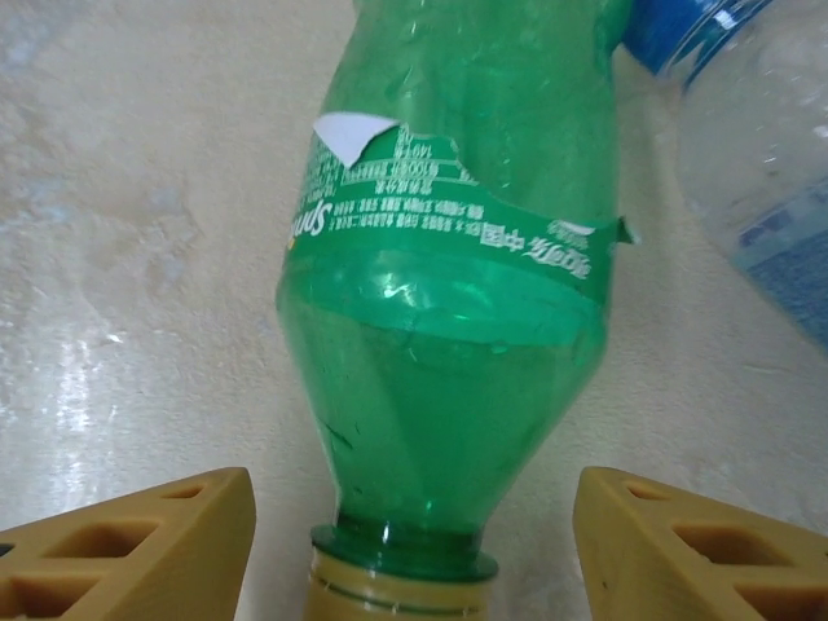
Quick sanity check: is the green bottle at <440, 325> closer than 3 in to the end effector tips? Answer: yes
